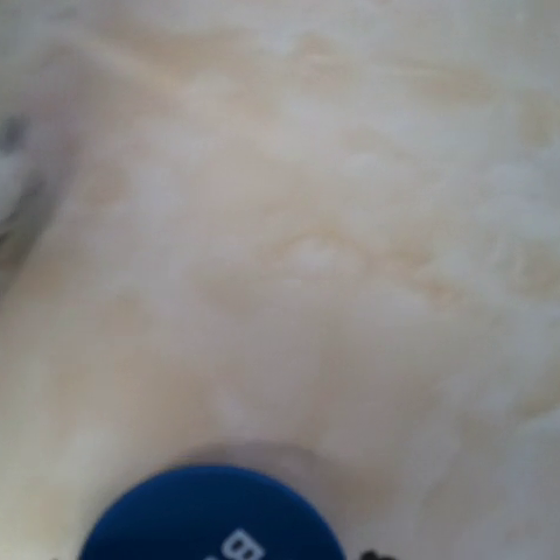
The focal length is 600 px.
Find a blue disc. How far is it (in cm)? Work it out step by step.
Pixel: (190, 512)
Edge pixels: (105, 512), (317, 512)
Size in the image = 317 − 105 = 212 px
Actual size ≈ 3.6 cm
Depth = focal length × actual size ÷ size in the image = 600 × 3.6 ÷ 212 = 10.2 cm
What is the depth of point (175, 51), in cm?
11.2
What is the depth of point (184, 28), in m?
0.112
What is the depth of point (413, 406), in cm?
10.5
